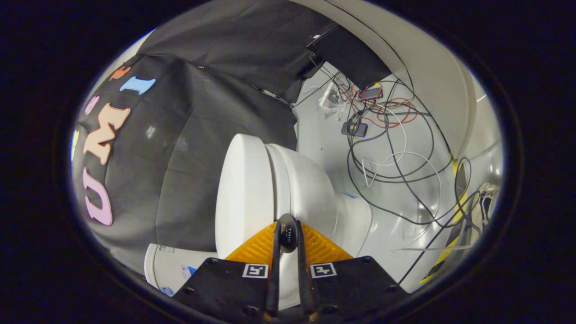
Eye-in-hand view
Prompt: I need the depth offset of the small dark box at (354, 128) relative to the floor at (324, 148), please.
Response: -0.150m

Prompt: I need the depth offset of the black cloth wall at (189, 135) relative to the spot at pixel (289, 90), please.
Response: -0.408m

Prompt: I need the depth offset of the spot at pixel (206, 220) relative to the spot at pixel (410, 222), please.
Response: 0.292m

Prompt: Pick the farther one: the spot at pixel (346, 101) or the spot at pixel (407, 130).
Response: the spot at pixel (346, 101)

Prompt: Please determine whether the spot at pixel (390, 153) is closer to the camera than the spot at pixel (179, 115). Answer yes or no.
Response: yes

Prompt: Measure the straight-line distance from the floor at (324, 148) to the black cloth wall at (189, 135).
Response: 0.664m

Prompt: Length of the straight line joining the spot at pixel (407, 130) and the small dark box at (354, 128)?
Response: 0.213m

